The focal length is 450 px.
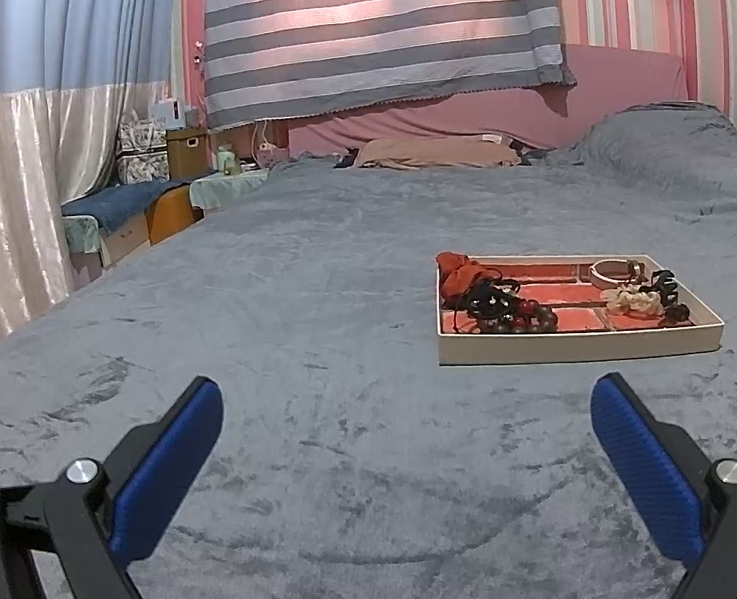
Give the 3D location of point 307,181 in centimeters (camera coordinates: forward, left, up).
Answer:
(145.5, 20.5, 38.8)

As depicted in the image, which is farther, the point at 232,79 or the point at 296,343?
the point at 232,79

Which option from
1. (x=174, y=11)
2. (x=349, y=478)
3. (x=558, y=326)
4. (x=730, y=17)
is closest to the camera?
(x=349, y=478)

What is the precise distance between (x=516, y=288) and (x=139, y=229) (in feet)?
6.016

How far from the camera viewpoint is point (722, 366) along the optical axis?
14.29 inches

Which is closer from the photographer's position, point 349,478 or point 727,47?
point 349,478

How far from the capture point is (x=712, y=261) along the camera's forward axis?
1.997 feet

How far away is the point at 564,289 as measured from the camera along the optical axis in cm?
58.7

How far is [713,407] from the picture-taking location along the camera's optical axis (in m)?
0.314

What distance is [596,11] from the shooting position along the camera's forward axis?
5.443 ft

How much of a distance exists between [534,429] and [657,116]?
5.792ft

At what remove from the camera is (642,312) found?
490 mm

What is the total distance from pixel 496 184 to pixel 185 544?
1.277 meters

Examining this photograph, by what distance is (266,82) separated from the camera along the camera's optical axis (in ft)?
6.292

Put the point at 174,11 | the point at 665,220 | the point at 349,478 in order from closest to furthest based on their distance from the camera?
the point at 349,478
the point at 665,220
the point at 174,11

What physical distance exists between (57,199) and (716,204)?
2.076 m

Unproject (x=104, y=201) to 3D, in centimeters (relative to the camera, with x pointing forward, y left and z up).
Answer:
(164.2, 112.7, 37.5)

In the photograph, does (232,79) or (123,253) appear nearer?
(123,253)

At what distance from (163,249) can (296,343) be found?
539 millimetres

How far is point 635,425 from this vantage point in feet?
0.267

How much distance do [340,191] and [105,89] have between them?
54.92 inches

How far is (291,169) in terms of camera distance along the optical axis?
5.797 feet

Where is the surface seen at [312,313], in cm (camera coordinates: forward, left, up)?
(57.8, 7.2, -1.9)
